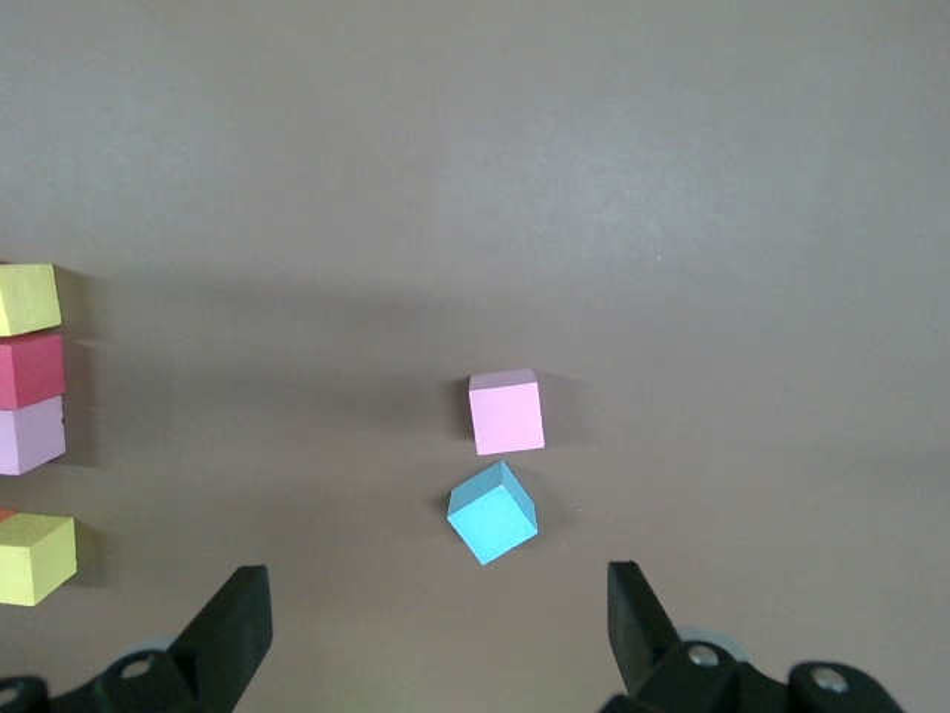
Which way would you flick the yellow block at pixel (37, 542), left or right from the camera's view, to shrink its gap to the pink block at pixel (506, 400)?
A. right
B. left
A
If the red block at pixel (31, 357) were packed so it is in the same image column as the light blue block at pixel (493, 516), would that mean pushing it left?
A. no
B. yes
A
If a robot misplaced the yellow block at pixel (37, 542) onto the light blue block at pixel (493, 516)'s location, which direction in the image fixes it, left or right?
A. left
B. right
A
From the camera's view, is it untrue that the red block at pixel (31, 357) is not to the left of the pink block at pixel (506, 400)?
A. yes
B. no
A
